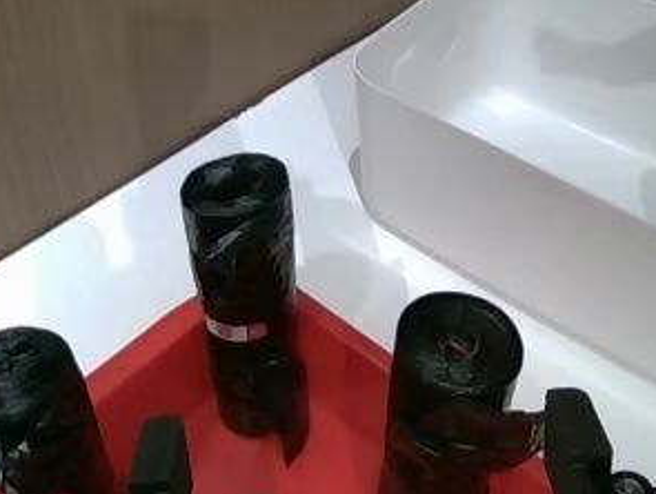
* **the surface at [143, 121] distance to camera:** 594 mm
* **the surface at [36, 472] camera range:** 332 mm
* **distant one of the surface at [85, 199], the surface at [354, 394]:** the surface at [85, 199]
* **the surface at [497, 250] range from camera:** 519 mm
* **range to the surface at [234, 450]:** 469 mm
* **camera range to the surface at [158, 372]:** 442 mm
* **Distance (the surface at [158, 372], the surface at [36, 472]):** 114 mm
